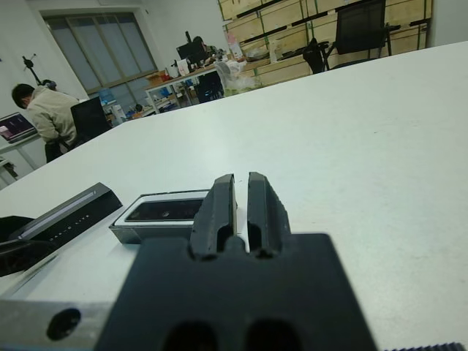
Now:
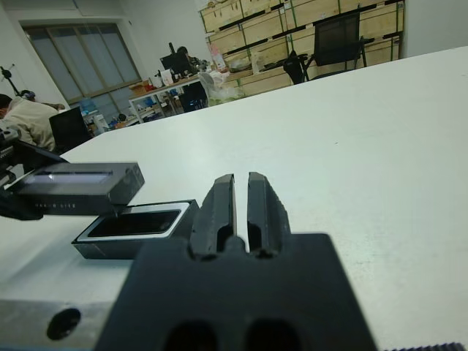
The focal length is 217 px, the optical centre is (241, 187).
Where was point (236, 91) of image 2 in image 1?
[253, 80]
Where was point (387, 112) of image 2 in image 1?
[429, 101]
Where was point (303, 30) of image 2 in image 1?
[325, 16]
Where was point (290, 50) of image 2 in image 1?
[310, 38]
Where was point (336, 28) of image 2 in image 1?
[359, 15]
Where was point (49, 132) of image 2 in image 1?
[70, 121]
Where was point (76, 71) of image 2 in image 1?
[95, 61]
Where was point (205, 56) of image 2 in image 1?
[221, 45]
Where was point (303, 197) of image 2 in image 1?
[345, 189]
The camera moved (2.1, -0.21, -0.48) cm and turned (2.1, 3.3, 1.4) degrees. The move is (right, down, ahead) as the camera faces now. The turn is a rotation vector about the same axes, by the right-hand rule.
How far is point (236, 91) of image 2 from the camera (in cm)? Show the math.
In image 1: (253, 80)
Lens distortion: small
Without the rotation = (253, 80) rotated by (-2.1, -3.3, -1.4) degrees = (238, 90)
Shift in x = 238 - 236 = 2 px, too small to triangulate
Estimated depth: about 263.7 cm
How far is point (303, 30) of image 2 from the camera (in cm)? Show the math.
In image 1: (325, 16)
Lens distortion: small
Without the rotation = (325, 16) rotated by (-2.1, -3.3, -1.4) degrees = (305, 30)
Shift in x = 305 - 303 = 2 px, too small to triangulate
Estimated depth: about 228.1 cm
